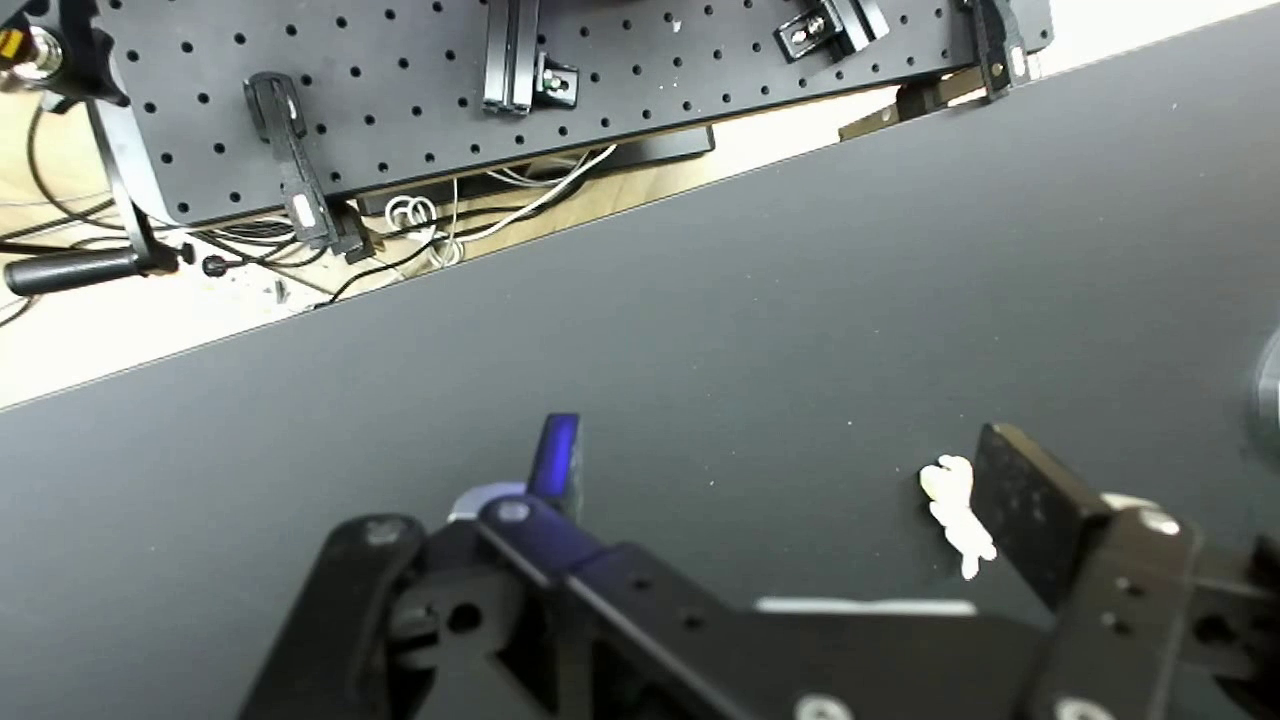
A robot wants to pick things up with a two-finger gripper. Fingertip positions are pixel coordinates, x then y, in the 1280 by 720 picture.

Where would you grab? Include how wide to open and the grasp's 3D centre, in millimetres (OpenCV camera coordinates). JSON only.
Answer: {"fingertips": [[264, 166], [328, 155]], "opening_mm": 37, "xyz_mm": [-212, -124, 449]}

